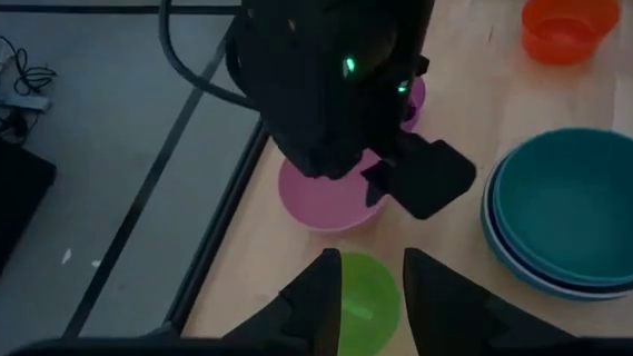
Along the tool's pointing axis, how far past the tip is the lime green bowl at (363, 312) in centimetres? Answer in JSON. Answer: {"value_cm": 27.0}
